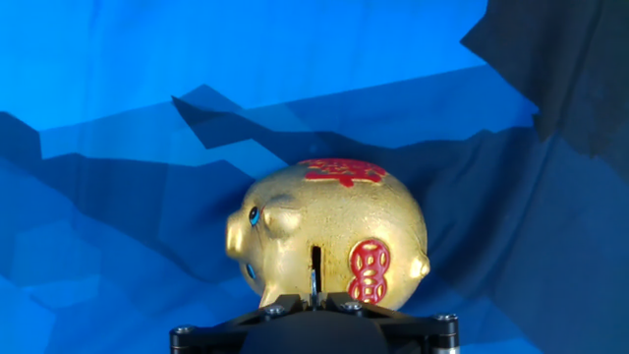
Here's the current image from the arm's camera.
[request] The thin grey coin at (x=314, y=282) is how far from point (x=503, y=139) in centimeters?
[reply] 22.0
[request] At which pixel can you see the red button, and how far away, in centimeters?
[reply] Red button not found.
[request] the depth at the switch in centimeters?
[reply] Not in frame.
